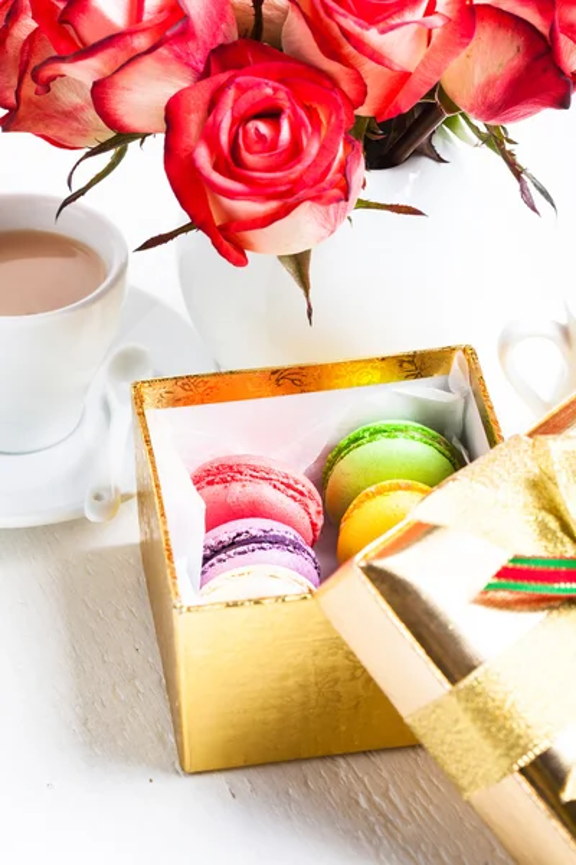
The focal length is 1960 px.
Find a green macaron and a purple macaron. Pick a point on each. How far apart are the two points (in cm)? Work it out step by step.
Green macaron: at (385, 462), depth ≈ 64.2 cm
Purple macaron: at (257, 549), depth ≈ 61.5 cm
Offset in the image plane ≈ 5.0 cm
Depth offset = 64.2 - 61.5 = 2.7 cm
Distance = √(offset in the image plane² + depth offset²) = √(5.0² + 2.7²) = 5.7 cm
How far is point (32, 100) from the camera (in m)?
0.574
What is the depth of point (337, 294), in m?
0.672
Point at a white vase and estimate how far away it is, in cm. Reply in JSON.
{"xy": [383, 273], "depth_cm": 66.9}
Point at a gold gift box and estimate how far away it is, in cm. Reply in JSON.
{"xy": [270, 639], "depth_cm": 58.1}
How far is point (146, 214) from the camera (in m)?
0.837
